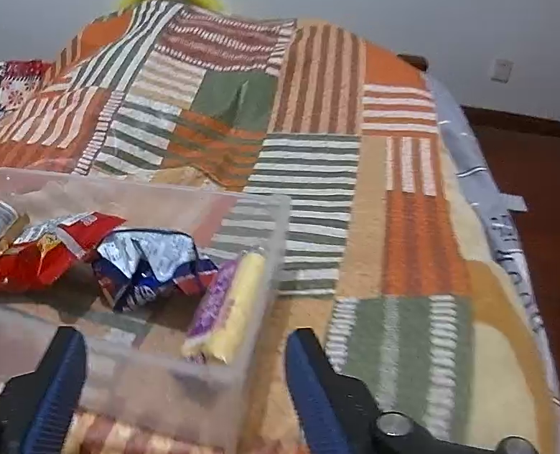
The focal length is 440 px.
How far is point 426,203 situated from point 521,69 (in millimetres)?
1513

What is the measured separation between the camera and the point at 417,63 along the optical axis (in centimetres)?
87.3

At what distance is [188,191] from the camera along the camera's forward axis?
0.313 meters

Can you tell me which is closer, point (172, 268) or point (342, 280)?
point (172, 268)

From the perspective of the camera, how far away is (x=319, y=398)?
93mm

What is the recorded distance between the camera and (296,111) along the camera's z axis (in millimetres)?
594

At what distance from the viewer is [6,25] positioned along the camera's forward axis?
134.8 cm

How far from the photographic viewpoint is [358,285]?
334 millimetres

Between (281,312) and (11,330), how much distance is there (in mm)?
183

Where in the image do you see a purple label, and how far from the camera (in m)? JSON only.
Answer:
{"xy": [228, 305], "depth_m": 0.263}

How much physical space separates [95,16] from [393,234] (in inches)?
57.01

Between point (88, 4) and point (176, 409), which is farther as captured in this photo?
point (88, 4)

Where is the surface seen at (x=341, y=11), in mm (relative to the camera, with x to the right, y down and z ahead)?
(244, -740, 1417)

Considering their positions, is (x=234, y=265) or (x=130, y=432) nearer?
(x=130, y=432)

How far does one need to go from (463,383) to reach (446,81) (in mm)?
1599

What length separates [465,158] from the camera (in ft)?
1.885

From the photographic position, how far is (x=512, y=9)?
136.7cm

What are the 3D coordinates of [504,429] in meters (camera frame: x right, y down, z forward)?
(0.148, 0.122, 0.233)
